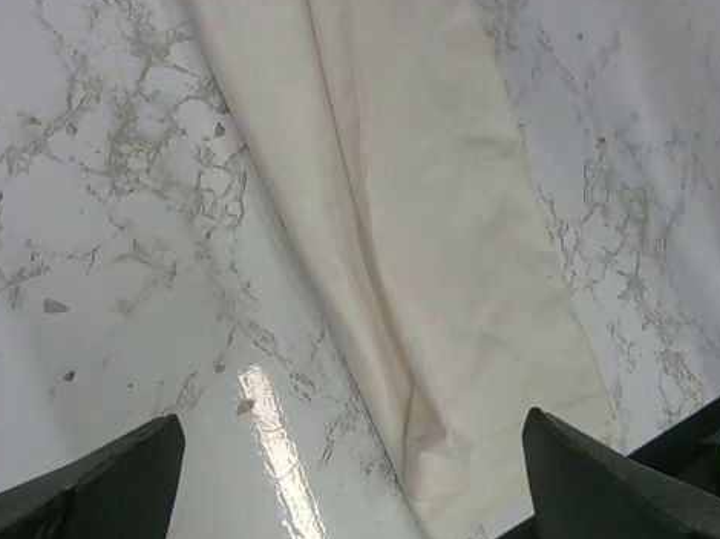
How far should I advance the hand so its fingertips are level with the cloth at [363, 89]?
It's 274 millimeters.

